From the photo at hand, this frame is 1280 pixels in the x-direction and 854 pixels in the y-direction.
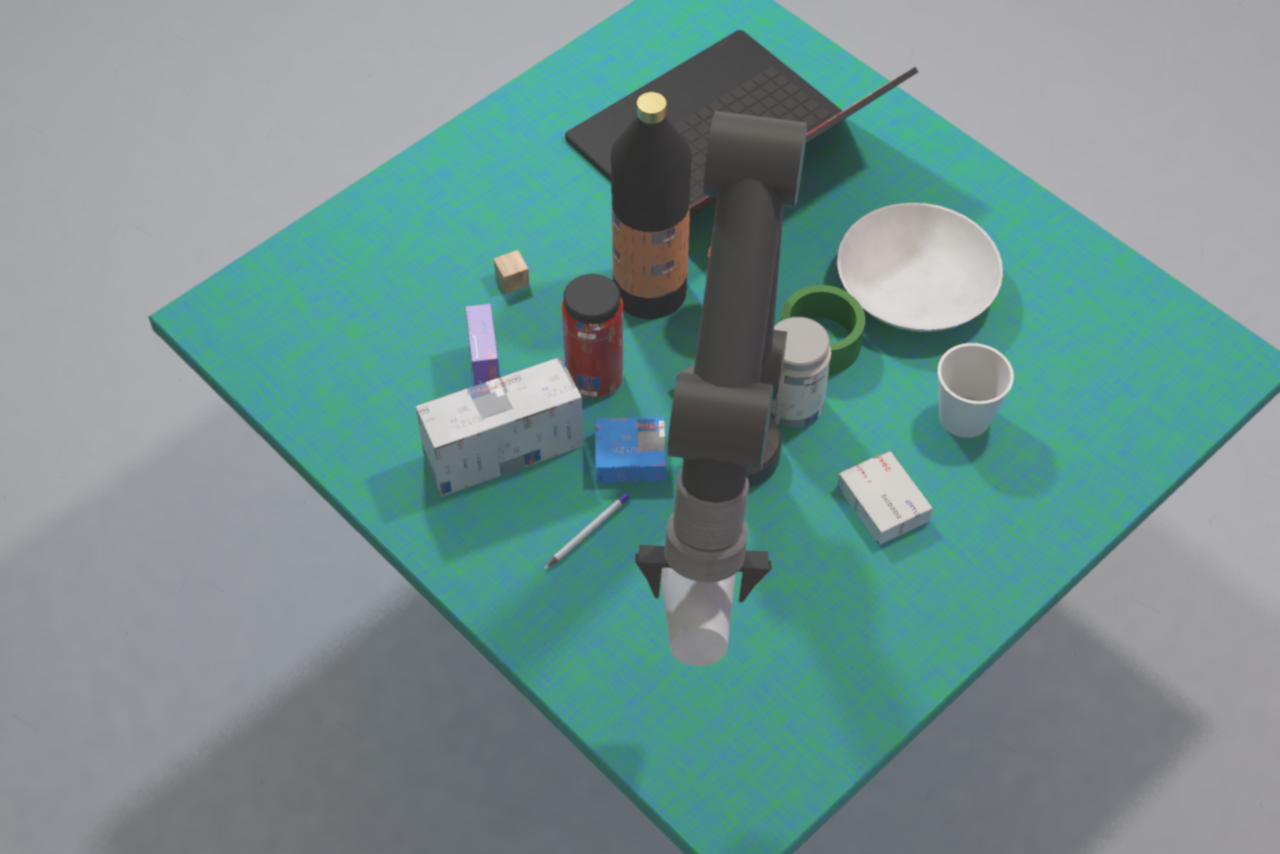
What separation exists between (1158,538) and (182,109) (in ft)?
5.939

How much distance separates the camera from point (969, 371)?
6.830ft

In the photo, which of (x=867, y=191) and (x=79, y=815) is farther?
(x=79, y=815)

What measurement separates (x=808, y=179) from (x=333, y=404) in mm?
656

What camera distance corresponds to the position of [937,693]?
1899mm

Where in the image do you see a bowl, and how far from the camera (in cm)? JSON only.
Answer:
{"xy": [920, 266], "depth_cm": 222.0}

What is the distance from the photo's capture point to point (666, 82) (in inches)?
93.94

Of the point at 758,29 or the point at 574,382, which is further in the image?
the point at 758,29

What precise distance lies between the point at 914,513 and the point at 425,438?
533 millimetres

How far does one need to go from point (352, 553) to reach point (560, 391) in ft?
2.784

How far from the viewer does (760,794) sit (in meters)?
1.835

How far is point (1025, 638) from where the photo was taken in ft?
8.745

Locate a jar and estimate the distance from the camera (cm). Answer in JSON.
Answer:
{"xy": [593, 334], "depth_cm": 200.9}

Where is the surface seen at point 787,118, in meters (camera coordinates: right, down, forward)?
(0.187, -0.391, 2.348)

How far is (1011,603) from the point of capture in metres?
1.960

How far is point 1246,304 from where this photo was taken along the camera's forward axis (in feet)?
9.907

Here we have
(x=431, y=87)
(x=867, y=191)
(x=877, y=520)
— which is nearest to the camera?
(x=877, y=520)

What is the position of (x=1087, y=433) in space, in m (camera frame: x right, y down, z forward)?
(0.503, 0.007, 2.086)

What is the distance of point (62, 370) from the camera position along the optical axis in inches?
115.69
